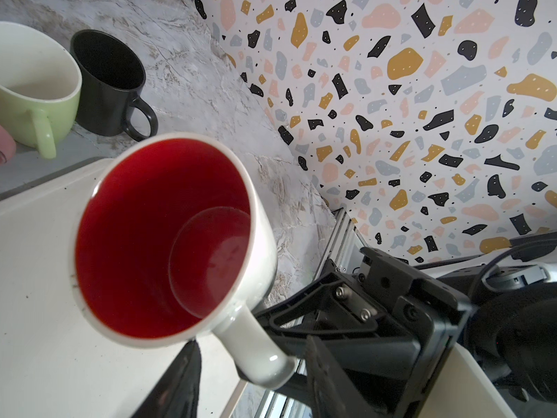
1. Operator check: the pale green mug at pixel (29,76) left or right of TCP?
Left.
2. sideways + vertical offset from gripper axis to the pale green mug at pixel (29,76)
Left 24.7cm; up 10.5cm.
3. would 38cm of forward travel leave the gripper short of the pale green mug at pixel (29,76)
No.
